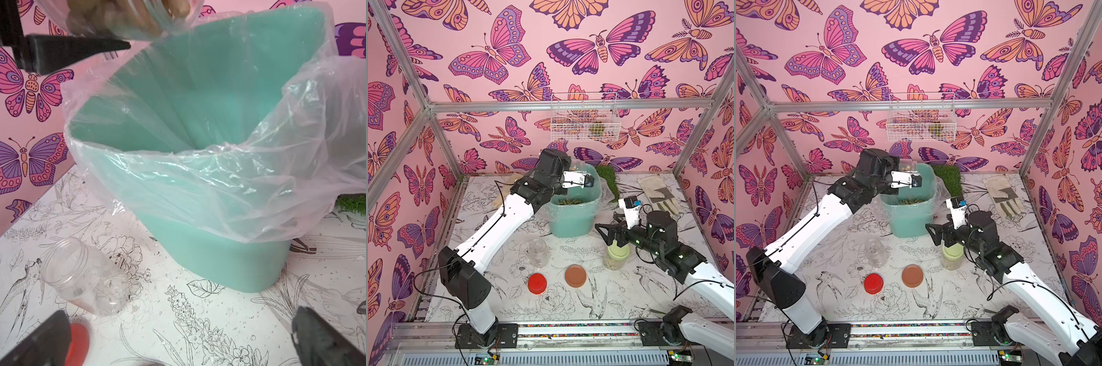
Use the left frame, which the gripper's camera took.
does the gripper need to shift left to line up with the liner seen at 321,150
no
How far forward along the approach axis does the liner seen at 321,150 sit relative to the gripper's fingertips? (in metres) Answer in a sentence.
In the pointing direction, the distance still to close between the jaws and the liner seen at 321,150 is 0.067m.
